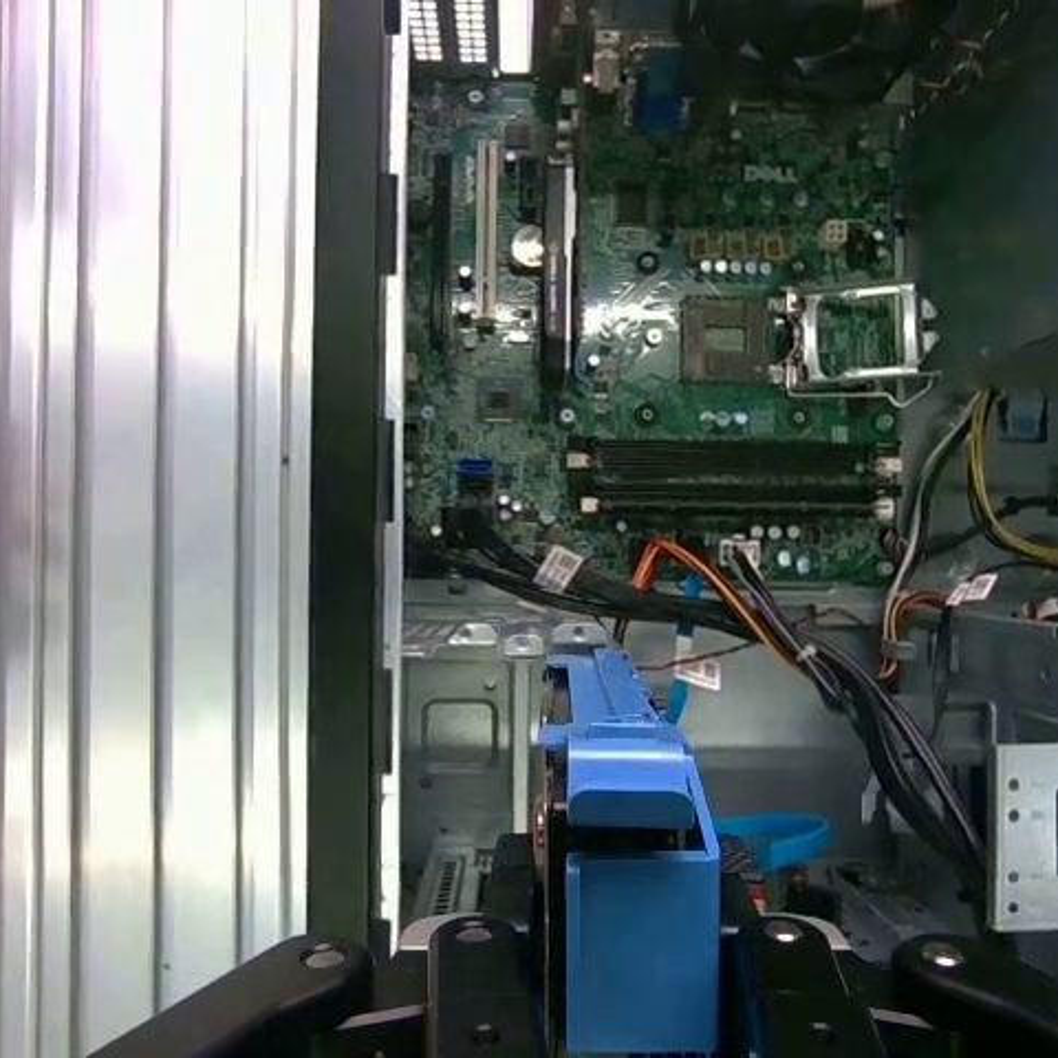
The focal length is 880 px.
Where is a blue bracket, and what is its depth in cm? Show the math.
Pixel: (642, 898)
Edge pixels: (565, 858), (717, 847)
Size in pixels = sqrt((717 - 565)**2 + (858 - 847)**2) = 152 px
True size ~ 2.2 cm
Distance from the camera = focal length * true size / size in pixels = 880 * 2.2 / 152 = 12.7 cm
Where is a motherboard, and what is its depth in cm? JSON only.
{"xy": [662, 320], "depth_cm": 43.0}
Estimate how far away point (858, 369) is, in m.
0.425
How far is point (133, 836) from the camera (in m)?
0.428
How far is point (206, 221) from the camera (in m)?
0.438
